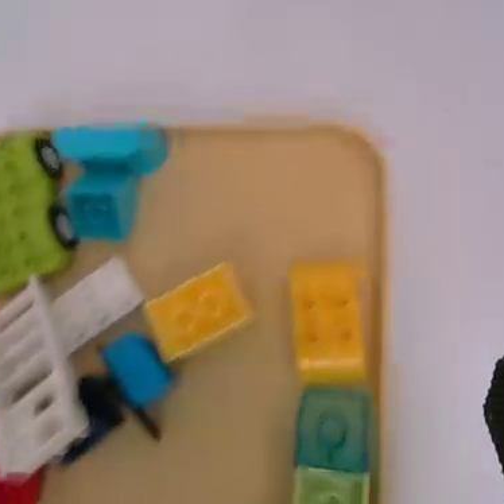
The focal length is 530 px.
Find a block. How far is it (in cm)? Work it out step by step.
Pixel: (202, 309)
Edges: (155, 335), (239, 291)
Apparent span = √((239 - 155)² + (335 - 291)²) = 95 px
Real span ≈ 4.9 cm
Depth = focal length · real span / apparent span = 530 · 4.9 / 95 = 27.3 cm
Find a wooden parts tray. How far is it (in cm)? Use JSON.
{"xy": [259, 198], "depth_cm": 30.8}
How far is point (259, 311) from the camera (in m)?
0.29
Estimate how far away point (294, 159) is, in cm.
30.9
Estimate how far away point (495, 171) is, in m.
0.28
